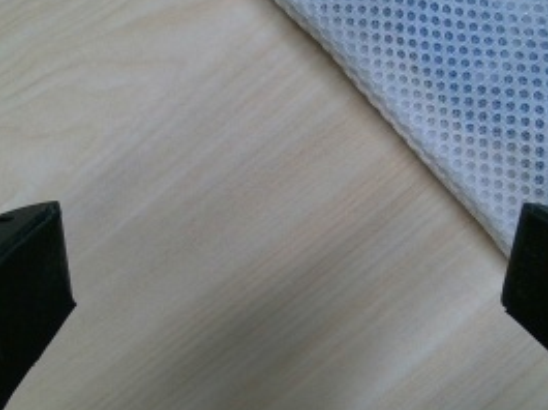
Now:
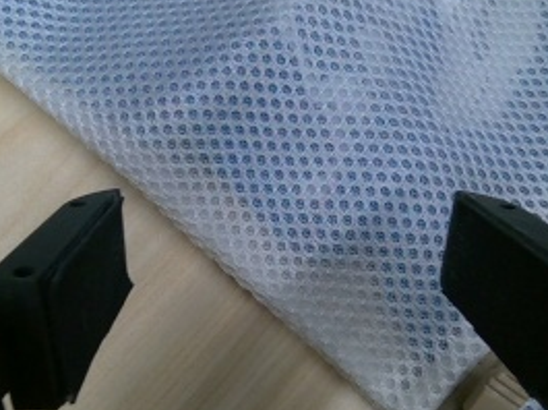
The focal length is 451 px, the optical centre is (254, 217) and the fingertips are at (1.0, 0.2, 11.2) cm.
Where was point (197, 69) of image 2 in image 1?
out of view
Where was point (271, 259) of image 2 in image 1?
[442, 126]
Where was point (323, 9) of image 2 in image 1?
out of view
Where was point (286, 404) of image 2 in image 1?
[434, 256]
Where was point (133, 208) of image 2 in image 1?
[319, 71]
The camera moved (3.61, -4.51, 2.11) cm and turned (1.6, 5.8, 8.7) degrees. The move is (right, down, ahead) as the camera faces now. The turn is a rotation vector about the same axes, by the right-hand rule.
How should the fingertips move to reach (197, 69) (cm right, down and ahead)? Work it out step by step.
Match in image 1: out of view, so can't triangulate
Estimated depth: about 13.6 cm
Right of the camera = (x - centre x) * depth / focal length = (197 - 254) * 13.6 / 451 = -1.7 cm
Down from the camera = (y - centre y) * depth / focal length = (69 - 217) * 13.6 / 451 = -4.5 cm
Offset = (right, down, depth) - fingertips = (-1.7, -4.5, 13.6) - (1.0, 0.2, 11.2) = (-2.7, -4.7, 2.4) cm
Between the fingers? no
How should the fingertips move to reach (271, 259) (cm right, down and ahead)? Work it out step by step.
Match in image 1: (442, 126)
Lens distortion: small
Corrected for the turn = (442, 126) rotated by (-1.6, -5.8, -8.7) degrees = (376, 119)
Shift in y = 119 - 259 = -140 px
Pixels from centre = 119 - 217 = -98 px
Depth = (focal length * move down - pixels from centre * move ahead) / shift = (451 * (-4.51) - (-98) * 2.11) / (-140) = (-2034.01 - (-206.78)) / (-140) = -1827.23 / (-140) = 13.1 cm
Right of the camera = (x - centre x) * depth / focal length = (271 - 254) * 13.1 / 451 = 0.5 cm
Down from the camera = (y - centre y) * depth / focal length = (259 - 217) * 13.1 / 451 = 1.2 cm
Offset = (right, down, depth) - fingertips = (0.5, 1.2, 13.1) - (1.0, 0.2, 11.2) = (-0.5, 1.0, 1.9) cm
Between the fingers? maybe
